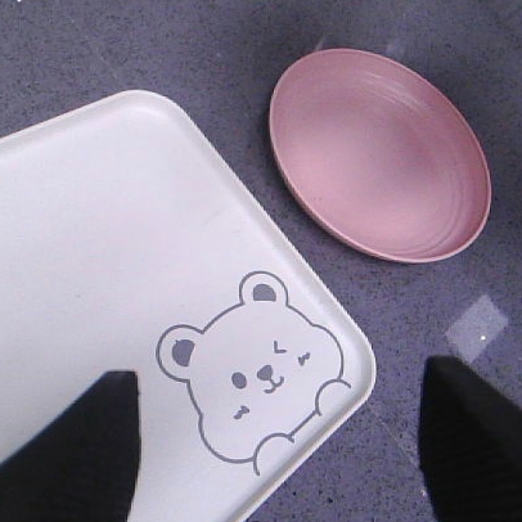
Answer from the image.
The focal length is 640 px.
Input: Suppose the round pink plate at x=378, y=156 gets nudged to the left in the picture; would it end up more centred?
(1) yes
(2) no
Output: 1
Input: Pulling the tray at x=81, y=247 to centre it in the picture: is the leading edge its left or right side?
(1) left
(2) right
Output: 2
